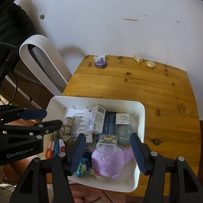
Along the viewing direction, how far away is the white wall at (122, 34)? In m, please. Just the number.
0.404
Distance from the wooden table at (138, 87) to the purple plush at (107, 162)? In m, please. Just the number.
0.313
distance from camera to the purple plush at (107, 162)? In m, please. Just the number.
0.197
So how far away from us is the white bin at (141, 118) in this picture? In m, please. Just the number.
0.255
